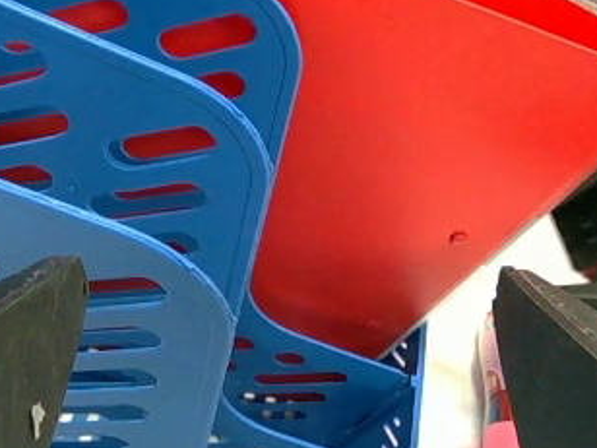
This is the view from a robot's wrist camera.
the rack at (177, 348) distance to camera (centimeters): 19.1
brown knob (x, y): not in view
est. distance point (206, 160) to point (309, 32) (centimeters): 6.9
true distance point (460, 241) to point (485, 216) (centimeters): 1.9
